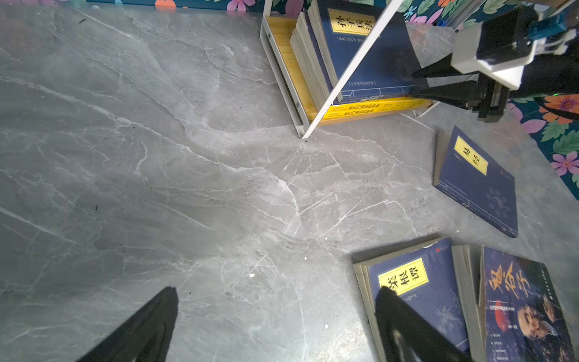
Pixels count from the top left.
Measured from the camera, pixel [62, 101] is 24 centimeters away.
The depth of pixel [119, 77] is 27 centimeters.
The camera depth at pixel [56, 334] is 17 centimeters.
